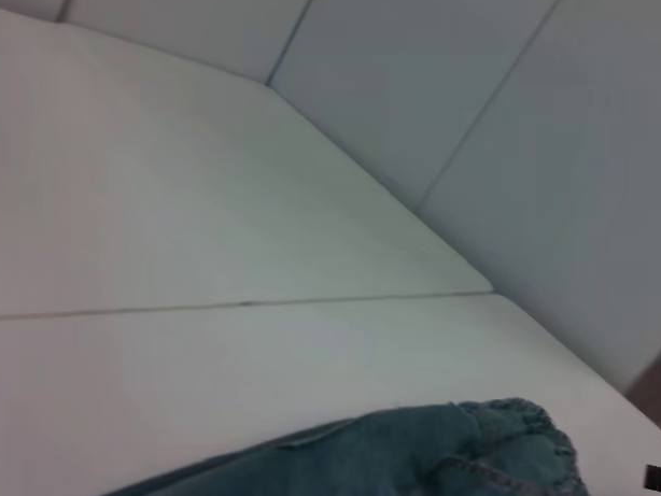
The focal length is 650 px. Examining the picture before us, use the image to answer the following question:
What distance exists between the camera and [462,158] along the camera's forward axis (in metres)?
0.95

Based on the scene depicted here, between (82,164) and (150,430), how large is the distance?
30.3 cm

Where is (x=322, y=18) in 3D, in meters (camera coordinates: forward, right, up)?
(1.113, -0.014, 0.388)

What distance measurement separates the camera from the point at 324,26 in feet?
3.64

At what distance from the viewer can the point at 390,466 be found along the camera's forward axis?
40.6 centimetres

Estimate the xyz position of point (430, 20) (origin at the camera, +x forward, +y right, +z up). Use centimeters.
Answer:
(99.0, 14.9, 34.0)

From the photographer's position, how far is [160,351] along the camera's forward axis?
0.42 m

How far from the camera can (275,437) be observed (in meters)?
0.41

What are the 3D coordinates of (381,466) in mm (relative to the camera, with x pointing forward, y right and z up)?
(403, 31, -134)

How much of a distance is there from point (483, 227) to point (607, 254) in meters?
0.17

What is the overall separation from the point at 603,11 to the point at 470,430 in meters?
0.63

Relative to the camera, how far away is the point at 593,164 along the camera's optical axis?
0.84m

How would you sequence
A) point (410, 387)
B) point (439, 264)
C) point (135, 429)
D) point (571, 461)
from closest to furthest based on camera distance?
point (135, 429), point (571, 461), point (410, 387), point (439, 264)

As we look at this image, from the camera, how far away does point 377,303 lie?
0.65 meters

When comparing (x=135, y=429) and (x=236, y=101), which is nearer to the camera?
(x=135, y=429)

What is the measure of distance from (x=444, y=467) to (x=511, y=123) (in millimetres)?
609

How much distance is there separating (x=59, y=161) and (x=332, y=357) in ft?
0.94

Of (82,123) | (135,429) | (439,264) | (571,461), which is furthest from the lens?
(439,264)

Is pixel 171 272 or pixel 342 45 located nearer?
pixel 171 272

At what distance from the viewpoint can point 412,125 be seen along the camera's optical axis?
1.00 m

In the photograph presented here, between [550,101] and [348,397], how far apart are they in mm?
565

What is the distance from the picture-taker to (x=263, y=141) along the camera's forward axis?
904 millimetres

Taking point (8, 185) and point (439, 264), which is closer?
point (8, 185)
